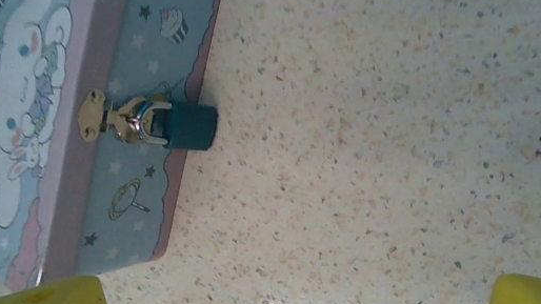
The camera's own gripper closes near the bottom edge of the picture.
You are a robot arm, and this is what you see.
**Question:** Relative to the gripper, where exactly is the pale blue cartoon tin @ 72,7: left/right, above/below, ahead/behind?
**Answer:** 9.3 cm left, 4.7 cm up, 11.0 cm forward.

